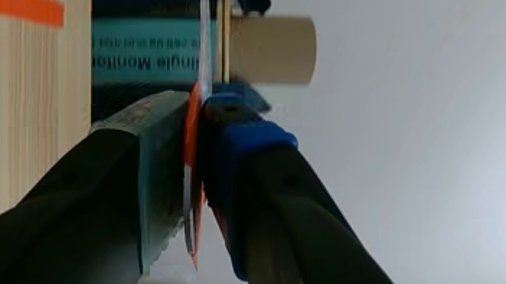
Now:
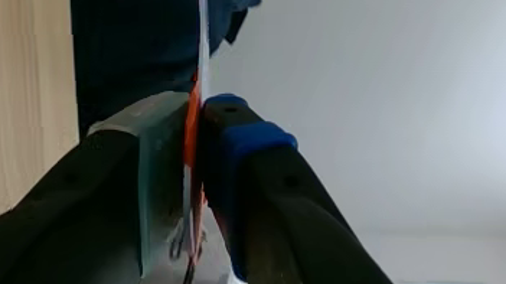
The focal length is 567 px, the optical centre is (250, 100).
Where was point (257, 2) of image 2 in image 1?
[267, 108]
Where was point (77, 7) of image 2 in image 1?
[96, 112]
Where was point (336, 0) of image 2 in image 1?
[344, 105]
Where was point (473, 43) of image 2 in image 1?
[480, 149]
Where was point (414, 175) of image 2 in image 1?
[425, 282]
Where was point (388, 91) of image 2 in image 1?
[396, 195]
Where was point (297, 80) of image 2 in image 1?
hidden
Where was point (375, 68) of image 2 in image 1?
[383, 172]
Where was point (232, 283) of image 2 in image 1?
out of view
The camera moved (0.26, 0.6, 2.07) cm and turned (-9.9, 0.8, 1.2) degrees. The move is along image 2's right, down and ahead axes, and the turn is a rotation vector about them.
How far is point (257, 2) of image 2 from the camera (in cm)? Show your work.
Same point in image 1: (267, 108)
Lens distortion: small
Without the rotation = (267, 108) rotated by (9.9, -0.8, -1.2) degrees = (258, 9)
Parallax in y = 9 − 2 = 7 px, too small to triangulate
Depth ≈ 71.6 cm
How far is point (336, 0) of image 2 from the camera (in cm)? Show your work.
Same point in image 1: (344, 105)
Lens distortion: small
Without the rotation = (344, 105) rotated by (9.9, -0.8, -1.2) degrees = (336, 4)
Parallax in y = 4 − 0 = 4 px, too small to triangulate
Depth ≈ 132.2 cm
